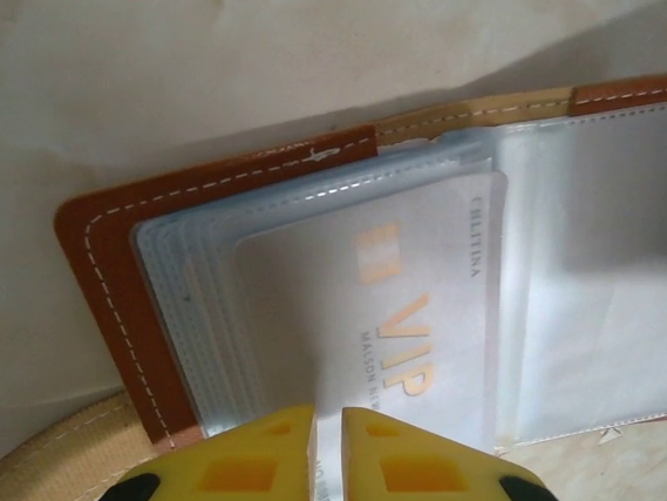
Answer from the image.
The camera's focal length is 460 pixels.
How far is point 550,51 away from point 52,11? Use centimetres. No need to be exact. About 10 cm
What's the range from the camera to point 333,342? Use centimetres. No need to be exact. About 9 cm
What is the distance between the camera and point 394,277? Use centimetres. No need to be exact. About 9 cm
What's the depth of point 569,352 in this frame? Use centimetres. No need to be exact. About 12 cm
